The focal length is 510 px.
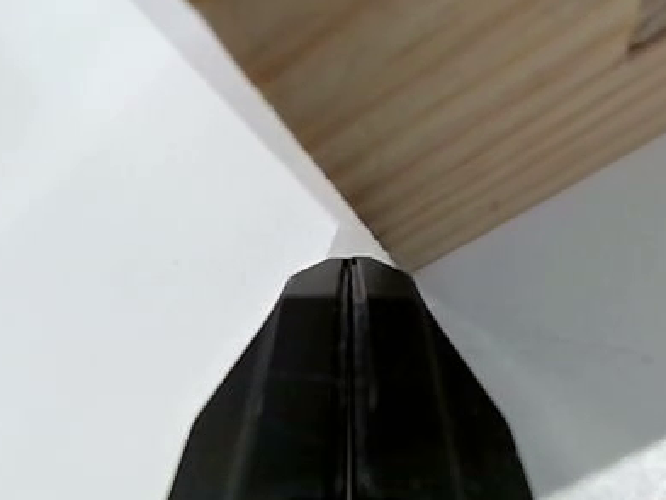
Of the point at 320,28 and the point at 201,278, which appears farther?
the point at 201,278

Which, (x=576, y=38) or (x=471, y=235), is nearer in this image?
(x=576, y=38)

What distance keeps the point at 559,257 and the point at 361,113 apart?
5.5 centimetres

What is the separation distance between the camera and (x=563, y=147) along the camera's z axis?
0.309ft

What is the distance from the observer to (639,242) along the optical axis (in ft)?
0.314

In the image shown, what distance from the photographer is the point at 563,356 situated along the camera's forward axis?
0.091 metres

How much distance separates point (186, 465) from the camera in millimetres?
61

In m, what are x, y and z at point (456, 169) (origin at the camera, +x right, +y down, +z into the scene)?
(0.021, -0.014, 0.087)

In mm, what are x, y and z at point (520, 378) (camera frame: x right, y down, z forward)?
(34, 23, 92)

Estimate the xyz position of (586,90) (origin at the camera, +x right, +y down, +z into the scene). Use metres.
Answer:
(0.042, -0.026, 0.084)

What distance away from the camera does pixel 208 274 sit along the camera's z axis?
12.8 centimetres

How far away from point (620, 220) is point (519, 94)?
39 millimetres

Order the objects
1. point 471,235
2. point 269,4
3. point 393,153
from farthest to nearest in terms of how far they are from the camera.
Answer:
point 471,235
point 393,153
point 269,4

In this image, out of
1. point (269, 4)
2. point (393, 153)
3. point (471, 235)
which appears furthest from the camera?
point (471, 235)

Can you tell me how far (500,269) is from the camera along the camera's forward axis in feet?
0.340

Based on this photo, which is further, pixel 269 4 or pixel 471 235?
pixel 471 235

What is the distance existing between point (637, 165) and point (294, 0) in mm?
82

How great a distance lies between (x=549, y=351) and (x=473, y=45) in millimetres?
56

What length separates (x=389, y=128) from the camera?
0.240 feet

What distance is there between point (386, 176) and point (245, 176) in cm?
6.7

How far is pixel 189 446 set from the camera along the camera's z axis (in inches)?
2.45

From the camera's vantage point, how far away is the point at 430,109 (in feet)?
0.242
